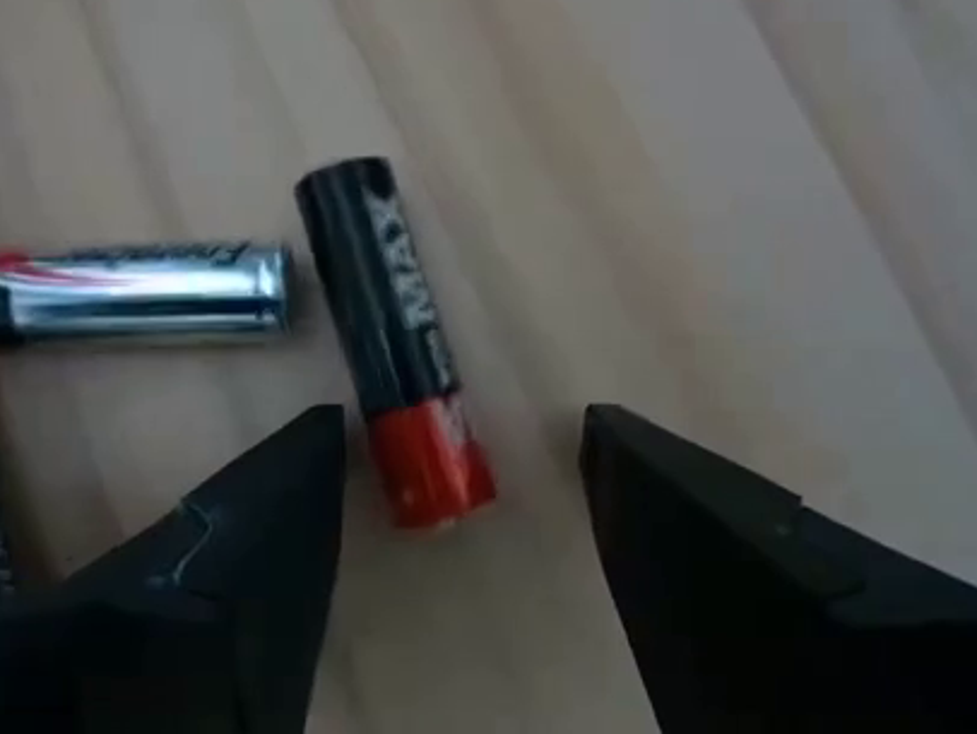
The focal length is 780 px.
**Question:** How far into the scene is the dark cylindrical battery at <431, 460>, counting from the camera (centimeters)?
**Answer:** 10.0

